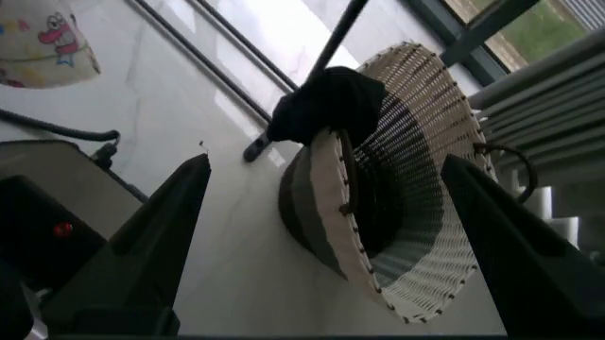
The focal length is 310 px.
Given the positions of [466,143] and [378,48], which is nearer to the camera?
[466,143]

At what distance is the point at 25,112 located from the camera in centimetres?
77.9

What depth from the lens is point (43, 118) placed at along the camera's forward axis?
2.597ft

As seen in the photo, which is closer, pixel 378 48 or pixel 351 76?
pixel 351 76

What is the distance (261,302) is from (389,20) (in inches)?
44.40

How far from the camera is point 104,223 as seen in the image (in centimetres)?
58.1

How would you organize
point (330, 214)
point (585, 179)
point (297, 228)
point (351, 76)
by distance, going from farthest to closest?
1. point (585, 179)
2. point (297, 228)
3. point (330, 214)
4. point (351, 76)

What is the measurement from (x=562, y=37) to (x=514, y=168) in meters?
0.457

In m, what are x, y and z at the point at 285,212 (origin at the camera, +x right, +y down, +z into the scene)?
(-0.046, 0.123, 0.876)

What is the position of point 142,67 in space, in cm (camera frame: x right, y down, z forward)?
(-46.9, -30.3, 89.6)

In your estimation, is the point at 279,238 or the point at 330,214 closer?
the point at 330,214

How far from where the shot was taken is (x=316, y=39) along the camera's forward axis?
1.090 metres

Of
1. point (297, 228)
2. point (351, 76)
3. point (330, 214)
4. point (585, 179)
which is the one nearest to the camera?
point (351, 76)

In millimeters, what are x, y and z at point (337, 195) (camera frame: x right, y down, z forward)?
(61, 42, 521)

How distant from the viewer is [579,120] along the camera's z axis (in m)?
0.889

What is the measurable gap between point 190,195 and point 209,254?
2.468 ft

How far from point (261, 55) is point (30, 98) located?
647 mm

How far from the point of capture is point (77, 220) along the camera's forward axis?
1.828ft

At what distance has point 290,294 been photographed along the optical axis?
0.901 meters

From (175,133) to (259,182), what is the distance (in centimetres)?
28.6

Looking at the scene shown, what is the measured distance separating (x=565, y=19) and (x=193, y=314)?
142.9 centimetres

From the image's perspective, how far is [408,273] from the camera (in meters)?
0.658

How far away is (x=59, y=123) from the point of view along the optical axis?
808 millimetres
